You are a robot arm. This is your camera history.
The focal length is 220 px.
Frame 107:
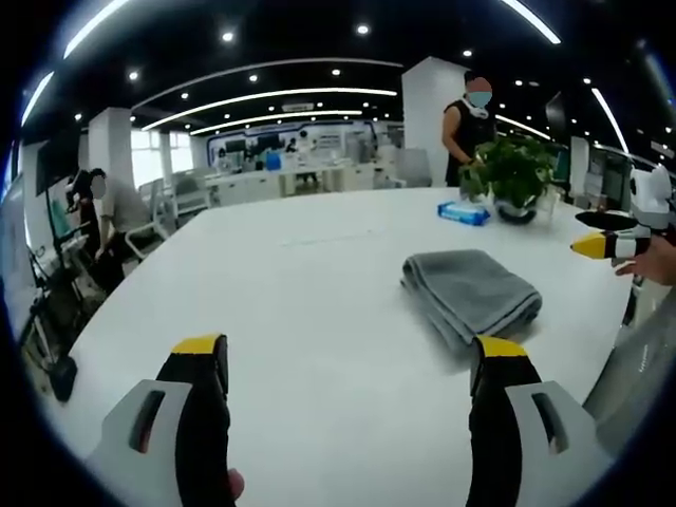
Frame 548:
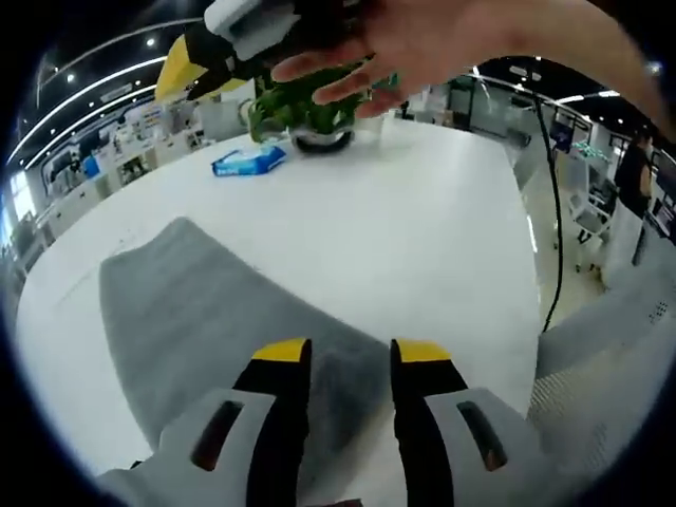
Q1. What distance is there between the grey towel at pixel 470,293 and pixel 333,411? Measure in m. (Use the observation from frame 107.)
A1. Just about 0.22 m.

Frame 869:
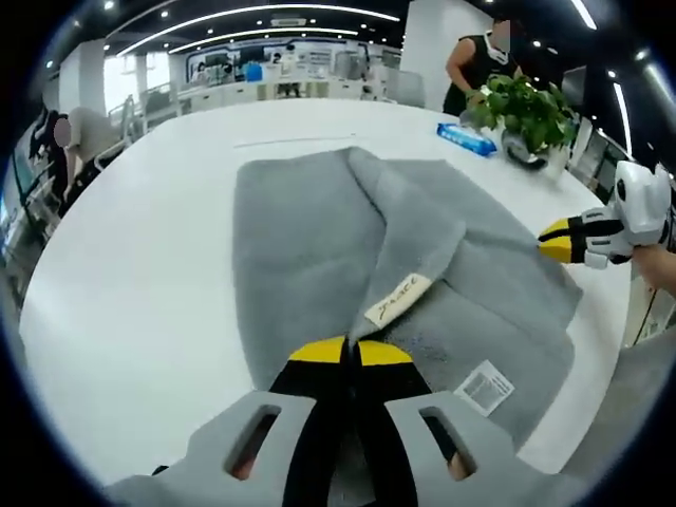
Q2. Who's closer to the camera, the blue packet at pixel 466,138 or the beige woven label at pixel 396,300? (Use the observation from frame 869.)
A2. The beige woven label is nearer the lens.

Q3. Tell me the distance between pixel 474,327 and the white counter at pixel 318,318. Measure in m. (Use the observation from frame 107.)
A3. It's about 0.20 m.

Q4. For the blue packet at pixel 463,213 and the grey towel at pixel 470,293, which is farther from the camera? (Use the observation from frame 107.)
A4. The blue packet is farther.

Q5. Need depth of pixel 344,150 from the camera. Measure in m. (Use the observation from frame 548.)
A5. Depth: 0.59 m.

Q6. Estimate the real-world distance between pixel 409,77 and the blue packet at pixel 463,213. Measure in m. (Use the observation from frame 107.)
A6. My estimate is 3.74 m.

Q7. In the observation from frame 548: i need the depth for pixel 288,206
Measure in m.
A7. It's about 0.33 m away.

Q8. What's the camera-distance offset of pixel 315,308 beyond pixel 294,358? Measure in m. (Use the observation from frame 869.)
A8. 0.05 m.

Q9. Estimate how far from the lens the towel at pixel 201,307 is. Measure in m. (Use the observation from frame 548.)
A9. Estimated at 0.18 m.

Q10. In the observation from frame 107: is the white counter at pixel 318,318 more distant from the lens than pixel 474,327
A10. yes

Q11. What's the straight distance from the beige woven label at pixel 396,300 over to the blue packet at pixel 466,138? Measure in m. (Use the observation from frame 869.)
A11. Around 0.55 m.

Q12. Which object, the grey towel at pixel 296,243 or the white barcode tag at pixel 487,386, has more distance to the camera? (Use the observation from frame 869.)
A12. the grey towel

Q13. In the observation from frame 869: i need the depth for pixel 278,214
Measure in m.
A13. It's about 0.19 m away.

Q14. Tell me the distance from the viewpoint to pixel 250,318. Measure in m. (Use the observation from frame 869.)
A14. It's 0.13 m away.

